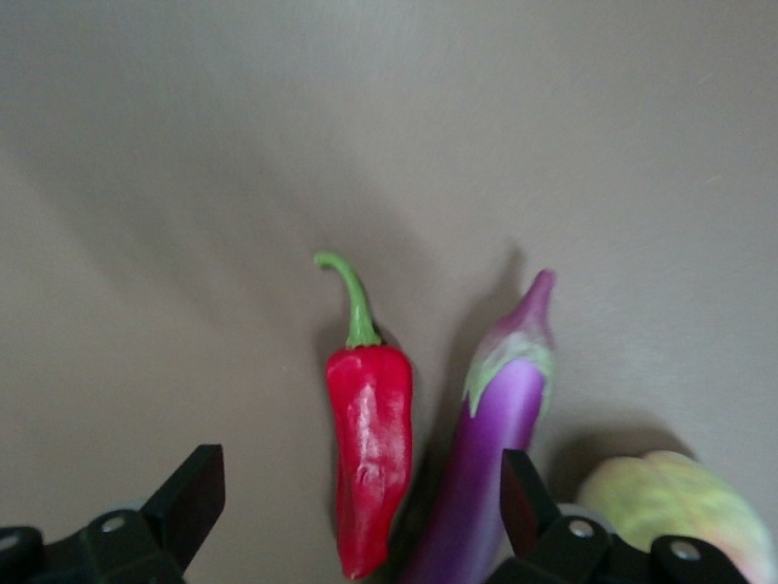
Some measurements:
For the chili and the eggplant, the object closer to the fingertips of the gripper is the chili.
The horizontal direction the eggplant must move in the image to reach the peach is right.
